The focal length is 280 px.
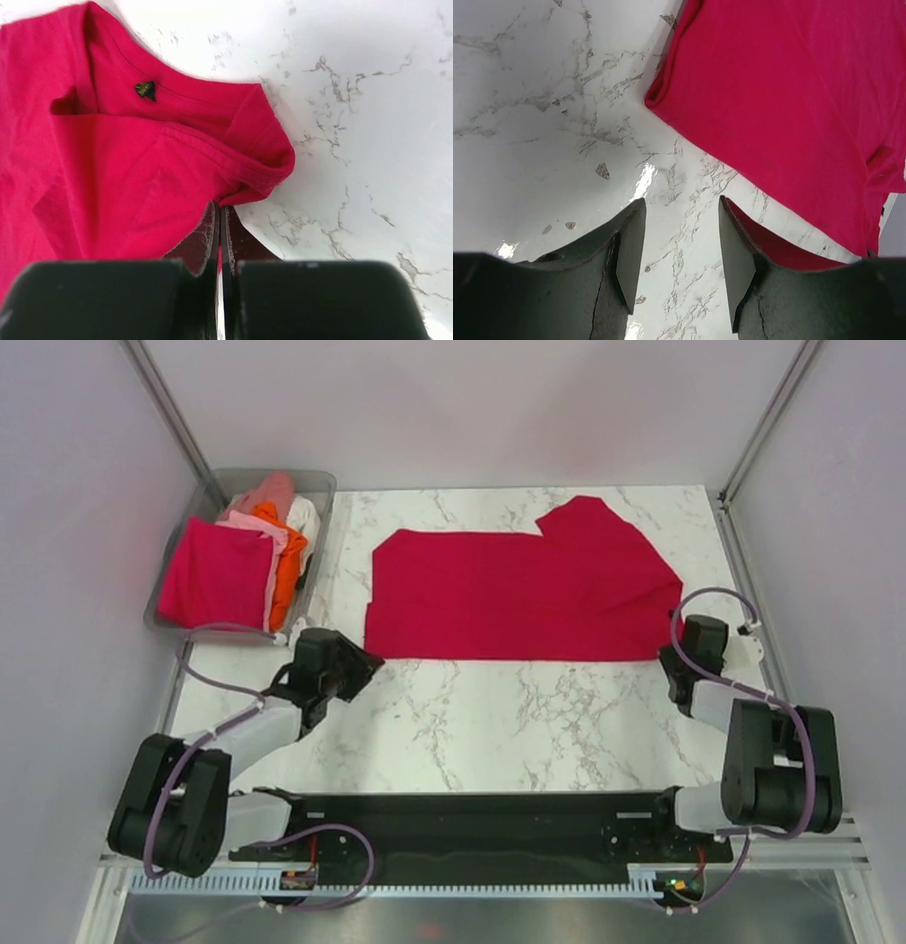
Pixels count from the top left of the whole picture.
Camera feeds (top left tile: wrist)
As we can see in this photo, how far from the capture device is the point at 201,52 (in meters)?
0.163

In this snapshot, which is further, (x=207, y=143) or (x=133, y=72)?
(x=133, y=72)

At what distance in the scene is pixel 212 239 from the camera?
0.095 metres

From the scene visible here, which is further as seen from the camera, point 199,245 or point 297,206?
point 297,206

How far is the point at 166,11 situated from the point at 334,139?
13.1cm

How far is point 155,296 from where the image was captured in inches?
1.25

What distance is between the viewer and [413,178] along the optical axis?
11.4 cm

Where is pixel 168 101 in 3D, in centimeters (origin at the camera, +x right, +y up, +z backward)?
(-3.6, 4.4, -17.7)

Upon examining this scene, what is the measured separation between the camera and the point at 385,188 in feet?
0.395

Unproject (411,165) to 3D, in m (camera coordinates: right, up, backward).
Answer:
(0.078, 0.002, -0.114)

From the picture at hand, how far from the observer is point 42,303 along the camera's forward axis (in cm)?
3.1

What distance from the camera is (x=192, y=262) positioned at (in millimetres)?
74

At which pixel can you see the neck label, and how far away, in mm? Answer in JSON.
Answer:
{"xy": [145, 89], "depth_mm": 182}

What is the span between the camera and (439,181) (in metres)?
0.110

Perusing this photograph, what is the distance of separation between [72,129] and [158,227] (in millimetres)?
103

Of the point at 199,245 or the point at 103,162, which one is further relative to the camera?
the point at 103,162

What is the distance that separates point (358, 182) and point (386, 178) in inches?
0.44

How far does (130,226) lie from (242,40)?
0.149 metres
